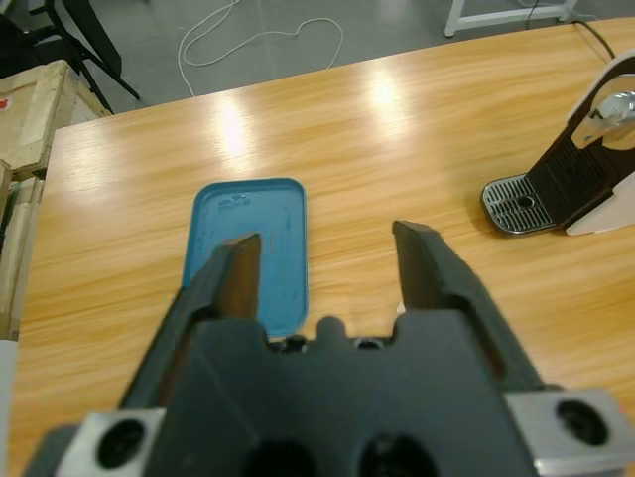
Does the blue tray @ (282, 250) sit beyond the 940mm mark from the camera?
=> no
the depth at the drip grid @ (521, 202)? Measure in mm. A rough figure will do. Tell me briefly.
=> Somewhere near 389mm.
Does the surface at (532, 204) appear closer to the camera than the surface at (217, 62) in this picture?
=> yes
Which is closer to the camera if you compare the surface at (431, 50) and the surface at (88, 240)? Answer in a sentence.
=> The surface at (88, 240) sits closer.
